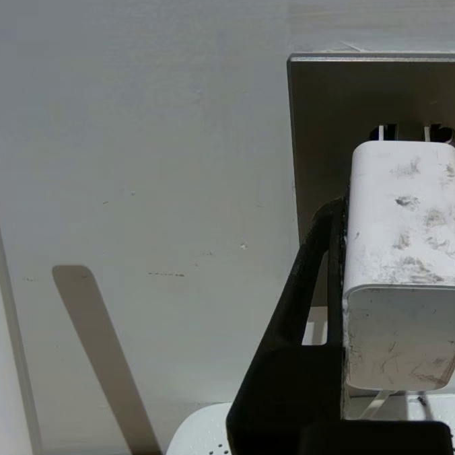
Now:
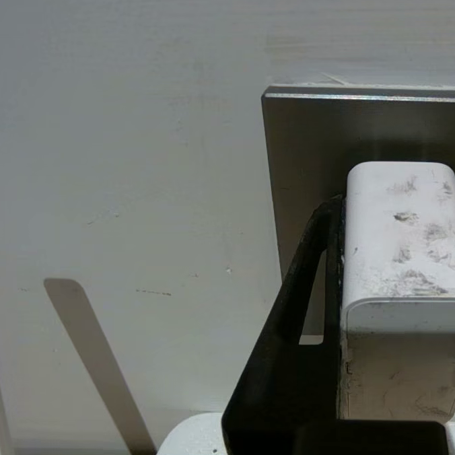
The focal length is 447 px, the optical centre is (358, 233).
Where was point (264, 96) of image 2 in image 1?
[290, 61]
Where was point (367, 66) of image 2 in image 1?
[382, 33]
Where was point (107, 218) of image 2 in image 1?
[122, 196]
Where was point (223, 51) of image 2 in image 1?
[247, 20]
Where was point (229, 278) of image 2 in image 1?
[243, 254]
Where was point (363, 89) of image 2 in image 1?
[378, 54]
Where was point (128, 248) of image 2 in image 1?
[142, 227]
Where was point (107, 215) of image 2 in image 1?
[123, 194]
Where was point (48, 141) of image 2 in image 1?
[67, 117]
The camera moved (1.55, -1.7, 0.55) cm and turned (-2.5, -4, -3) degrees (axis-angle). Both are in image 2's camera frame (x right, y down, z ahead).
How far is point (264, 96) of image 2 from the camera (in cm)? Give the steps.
Same point in image 1: (290, 61)
Lens distortion: small
With the camera's turn undone = (290, 61) rotated by (2.5, 4, 3) degrees = (330, 37)
Disparity in x = 330 - 264 = 66 px
Pixels from centre = 330 - 358 = -28 px
Depth = (focal length * move right - pixels from centre * move ahead) / disparity = (447 * 1.55 - (-28) * 0.55) / 66 = (692.85 - (-15.4)) / 66 = 708.25 / 66 = 10.7 cm
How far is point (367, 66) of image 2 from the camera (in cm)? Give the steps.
Same point in image 1: (382, 33)
Lens distortion: small
With the camera's turn undone = (382, 33) rotated by (2.5, 4, 3) degrees = (426, 10)
Disparity in x = 426 - 367 = 59 px
Pixels from centre = 426 - 358 = 68 px
Depth = (focal length * move right - pixels from centre * move ahead) / disparity = (447 * 1.55 - 68 * 0.55) / 59 = (692.85 - 37.4) / 59 = 655.45 / 59 = 11.1 cm
